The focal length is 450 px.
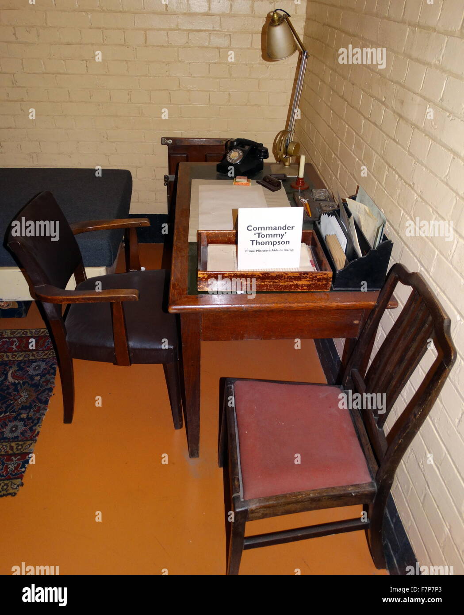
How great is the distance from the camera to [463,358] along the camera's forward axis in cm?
119

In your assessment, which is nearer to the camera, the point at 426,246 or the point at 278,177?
the point at 426,246

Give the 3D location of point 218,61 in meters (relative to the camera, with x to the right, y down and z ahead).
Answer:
(-0.09, -1.61, 2.92)

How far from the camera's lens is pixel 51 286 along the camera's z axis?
170cm

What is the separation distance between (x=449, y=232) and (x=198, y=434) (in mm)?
1211

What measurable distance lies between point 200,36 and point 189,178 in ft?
3.96

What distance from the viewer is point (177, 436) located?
6.72 feet

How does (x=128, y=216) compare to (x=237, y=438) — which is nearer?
(x=237, y=438)

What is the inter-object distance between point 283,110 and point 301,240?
190 centimetres

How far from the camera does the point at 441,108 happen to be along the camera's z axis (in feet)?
4.13

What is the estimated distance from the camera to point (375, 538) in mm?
1478

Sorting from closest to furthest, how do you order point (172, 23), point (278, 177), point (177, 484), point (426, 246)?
point (426, 246) → point (177, 484) → point (278, 177) → point (172, 23)

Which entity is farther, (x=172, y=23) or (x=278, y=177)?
(x=172, y=23)

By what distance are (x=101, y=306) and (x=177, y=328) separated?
36 centimetres

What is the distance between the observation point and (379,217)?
4.80ft

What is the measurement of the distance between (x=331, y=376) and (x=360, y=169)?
102 cm

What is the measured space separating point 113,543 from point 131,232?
1.39 metres

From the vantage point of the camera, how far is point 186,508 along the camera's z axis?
1773mm

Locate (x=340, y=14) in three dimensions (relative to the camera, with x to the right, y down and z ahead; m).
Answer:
(0.51, -1.38, 2.10)

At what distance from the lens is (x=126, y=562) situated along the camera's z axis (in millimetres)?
1600

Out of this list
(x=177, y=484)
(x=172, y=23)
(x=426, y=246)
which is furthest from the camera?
(x=172, y=23)

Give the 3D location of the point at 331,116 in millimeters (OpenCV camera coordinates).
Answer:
(502, -970, 2258)

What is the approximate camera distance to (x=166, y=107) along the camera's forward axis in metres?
3.05
